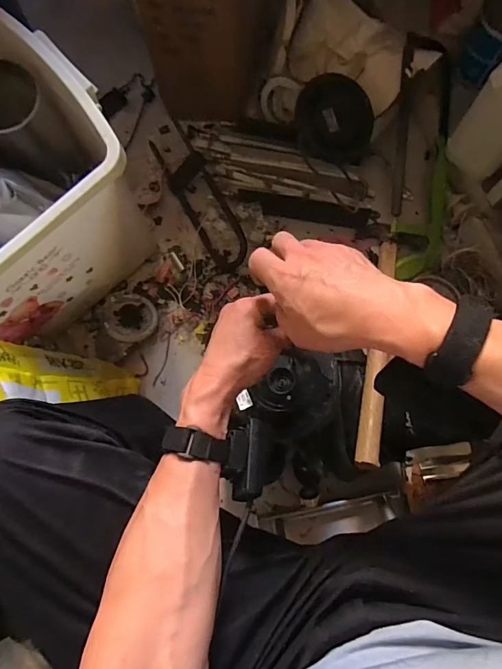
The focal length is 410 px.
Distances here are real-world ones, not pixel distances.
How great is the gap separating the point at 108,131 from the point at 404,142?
535 mm

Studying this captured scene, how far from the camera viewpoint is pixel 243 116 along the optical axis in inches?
33.53

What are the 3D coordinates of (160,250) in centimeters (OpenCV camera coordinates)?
(-18.7, -17.4, 84.4)

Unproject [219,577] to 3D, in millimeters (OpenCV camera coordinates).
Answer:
(-26, 196, 328)

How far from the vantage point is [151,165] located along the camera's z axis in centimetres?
87.1

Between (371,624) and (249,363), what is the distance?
227mm

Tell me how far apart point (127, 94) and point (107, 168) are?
1.736ft

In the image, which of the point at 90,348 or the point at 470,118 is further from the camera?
the point at 90,348

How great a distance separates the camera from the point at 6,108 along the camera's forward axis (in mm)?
666

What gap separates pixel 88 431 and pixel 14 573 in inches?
4.57

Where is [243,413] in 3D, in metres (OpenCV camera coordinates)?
(-0.011, 0.108, 0.555)

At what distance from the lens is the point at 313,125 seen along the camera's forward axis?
2.437 feet

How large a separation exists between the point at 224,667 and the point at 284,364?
33.9cm

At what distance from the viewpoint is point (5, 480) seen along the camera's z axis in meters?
0.308

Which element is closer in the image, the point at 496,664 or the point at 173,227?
the point at 496,664

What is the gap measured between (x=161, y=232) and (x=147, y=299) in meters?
0.152

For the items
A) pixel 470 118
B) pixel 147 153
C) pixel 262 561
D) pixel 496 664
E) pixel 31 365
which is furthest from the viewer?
pixel 147 153

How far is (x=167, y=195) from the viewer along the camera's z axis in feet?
2.816

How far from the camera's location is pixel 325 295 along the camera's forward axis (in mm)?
310

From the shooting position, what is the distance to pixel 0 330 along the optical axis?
62.8 cm

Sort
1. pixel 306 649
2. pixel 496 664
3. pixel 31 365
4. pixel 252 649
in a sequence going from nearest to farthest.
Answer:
pixel 496 664
pixel 306 649
pixel 252 649
pixel 31 365

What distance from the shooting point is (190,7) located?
2.176ft

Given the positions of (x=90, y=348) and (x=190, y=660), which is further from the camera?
(x=90, y=348)
